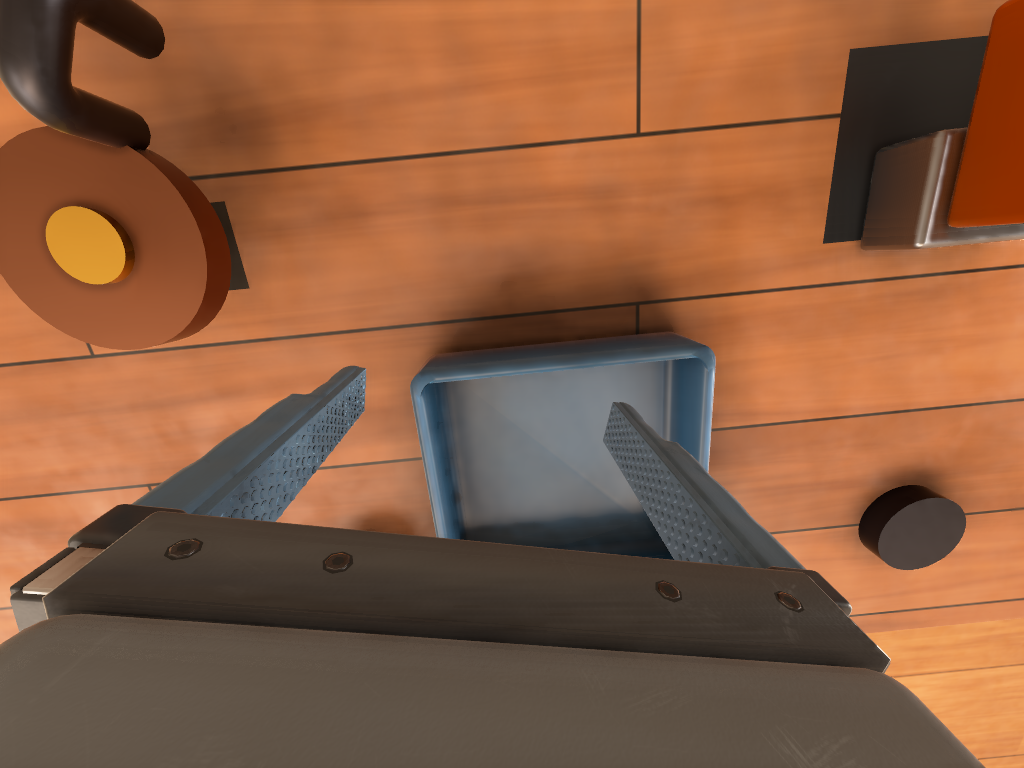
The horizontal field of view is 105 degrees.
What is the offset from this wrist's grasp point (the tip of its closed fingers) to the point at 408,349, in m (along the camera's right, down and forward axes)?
(-0.060, -0.035, 0.062)

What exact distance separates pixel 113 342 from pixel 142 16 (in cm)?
14.4

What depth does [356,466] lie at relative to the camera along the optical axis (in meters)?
0.29

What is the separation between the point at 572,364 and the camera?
0.23 meters

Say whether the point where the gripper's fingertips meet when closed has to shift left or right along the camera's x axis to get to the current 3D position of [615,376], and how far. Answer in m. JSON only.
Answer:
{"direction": "right", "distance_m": 0.083}

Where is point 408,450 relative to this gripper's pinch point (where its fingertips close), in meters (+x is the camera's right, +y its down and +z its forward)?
(-0.066, 0.038, 0.085)

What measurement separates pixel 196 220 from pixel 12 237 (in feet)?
0.28

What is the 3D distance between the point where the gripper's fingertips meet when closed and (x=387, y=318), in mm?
107

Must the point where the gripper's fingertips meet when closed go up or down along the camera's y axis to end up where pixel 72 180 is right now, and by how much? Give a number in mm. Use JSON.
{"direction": "up", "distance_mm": 104}

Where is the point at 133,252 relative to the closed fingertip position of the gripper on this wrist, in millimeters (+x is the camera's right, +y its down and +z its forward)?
(-169, -74, -21)

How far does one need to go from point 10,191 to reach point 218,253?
0.279ft

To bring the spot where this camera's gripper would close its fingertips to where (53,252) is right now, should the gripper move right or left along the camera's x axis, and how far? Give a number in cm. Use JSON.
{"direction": "left", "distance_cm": 20.1}

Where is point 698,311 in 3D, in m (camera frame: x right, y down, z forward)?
(0.128, -0.050, 0.268)

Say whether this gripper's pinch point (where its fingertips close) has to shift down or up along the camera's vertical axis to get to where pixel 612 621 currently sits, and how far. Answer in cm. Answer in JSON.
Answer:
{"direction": "down", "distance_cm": 2.7}

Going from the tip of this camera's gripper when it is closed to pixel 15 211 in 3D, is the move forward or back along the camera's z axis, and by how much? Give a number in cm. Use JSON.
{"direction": "back", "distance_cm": 2.8}

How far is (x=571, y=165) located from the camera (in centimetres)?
23.9

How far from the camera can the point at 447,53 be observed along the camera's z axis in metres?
0.22

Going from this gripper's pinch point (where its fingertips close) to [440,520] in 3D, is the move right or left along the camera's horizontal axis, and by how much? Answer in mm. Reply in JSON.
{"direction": "left", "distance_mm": 35}

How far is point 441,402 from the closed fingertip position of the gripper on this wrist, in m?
0.07

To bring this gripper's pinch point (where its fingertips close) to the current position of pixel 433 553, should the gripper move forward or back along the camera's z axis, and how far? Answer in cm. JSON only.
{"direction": "back", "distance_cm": 13.7}
